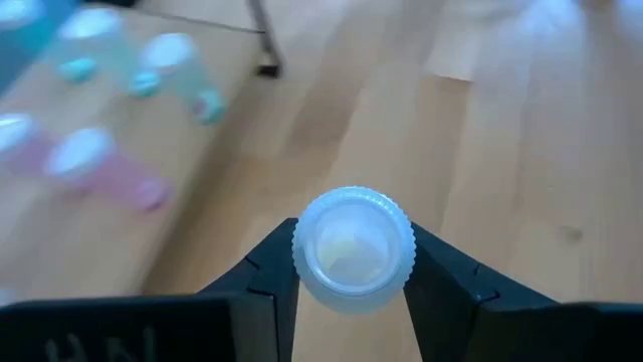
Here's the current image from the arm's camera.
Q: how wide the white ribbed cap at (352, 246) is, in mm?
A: 33 mm
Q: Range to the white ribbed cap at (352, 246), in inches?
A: 3.5 in
